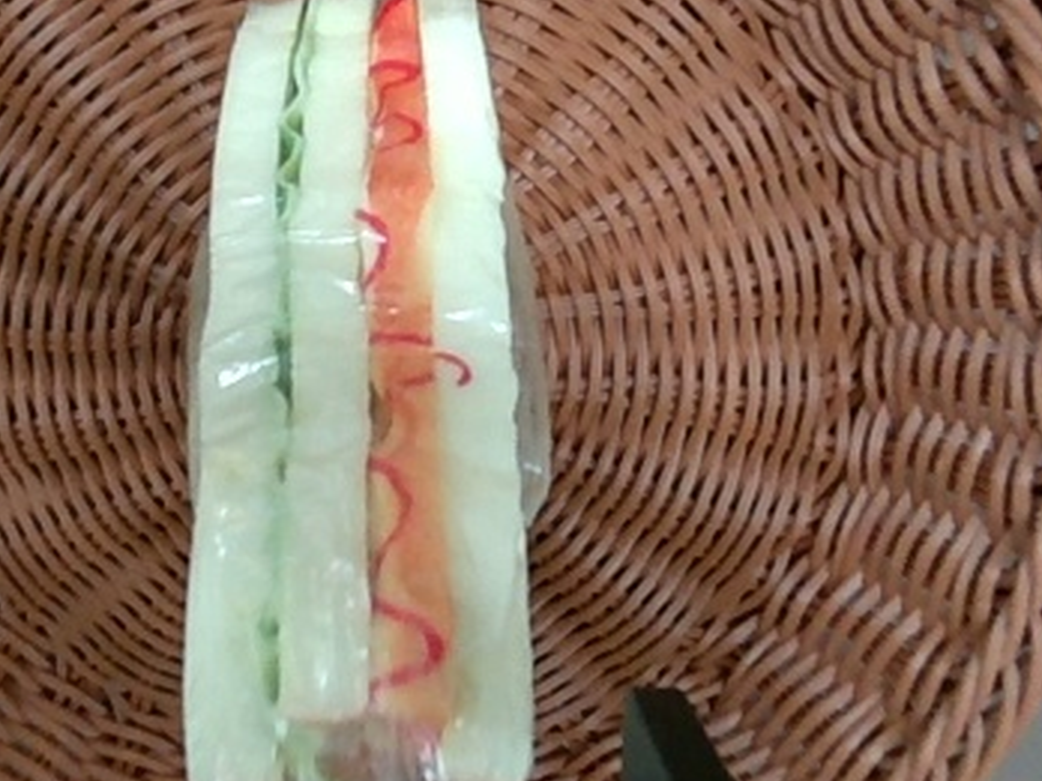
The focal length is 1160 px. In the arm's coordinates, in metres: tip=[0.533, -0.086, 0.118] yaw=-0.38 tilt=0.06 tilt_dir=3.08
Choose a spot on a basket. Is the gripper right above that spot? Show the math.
Basket: pixel (824, 154)
Spot straight below the gripper: (290, 704)
Gap right in the image ≈ 0.102 m
Gap up in the image ≈ 0.073 m
Image right, in the arm's axes = (cos(yaw), sin(yaw)) = (cos(-0.38), sin(-0.38)) = (0.929, -0.371)
Image up, in the arm's axes = (-sin(yaw), cos(yaw)) = (0.371, 0.929)
Move = gap right × image right + gap up × image up = 0.102 × (0.929, -0.371) + 0.073 × (0.371, 0.929) = (0.122, 0.030) m
New position = tip + move = (0.533, -0.086) + (0.122, 0.030) = (0.655, -0.056) m
Length of the move = √(0.122² + 0.030²) = 0.126 m
Lined up (within 0.02 m)? 0.126 ≥ 0.02, so no
